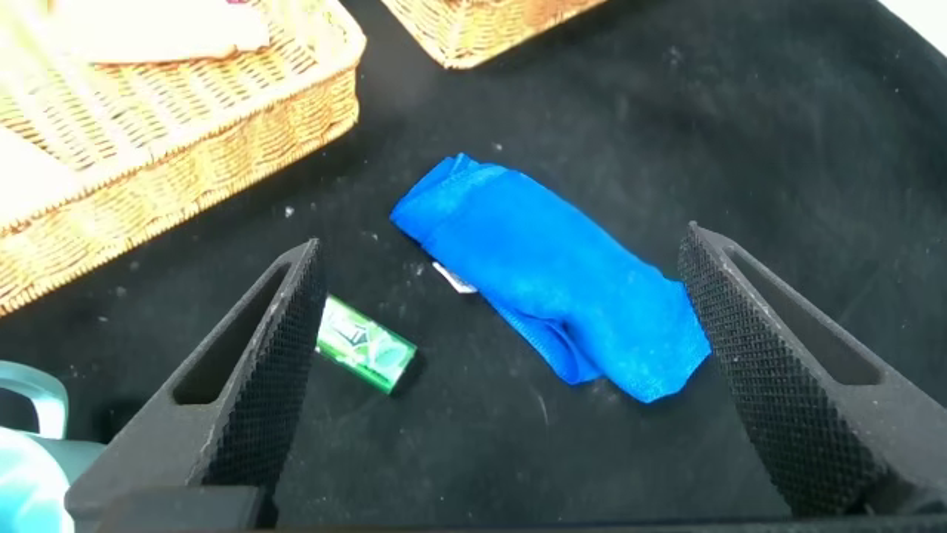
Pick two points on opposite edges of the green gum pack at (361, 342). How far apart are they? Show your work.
True size ≈ 2.9 cm
Edge pixels: (346, 367), (374, 322)
Apparent size = √((374 - 346)² + (367 - 322)²) = 53 px
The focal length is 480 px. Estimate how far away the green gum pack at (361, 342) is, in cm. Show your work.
Depth = focal length · true size / apparent size = 480 · 2.9 / 53 = 26.3 cm
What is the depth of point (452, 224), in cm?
29.2
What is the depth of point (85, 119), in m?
0.29
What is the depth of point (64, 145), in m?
0.29
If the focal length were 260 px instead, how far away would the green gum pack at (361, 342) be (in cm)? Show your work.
Depth = focal length · true size / apparent size = 260 · 2.9 / 53 = 14.2 cm
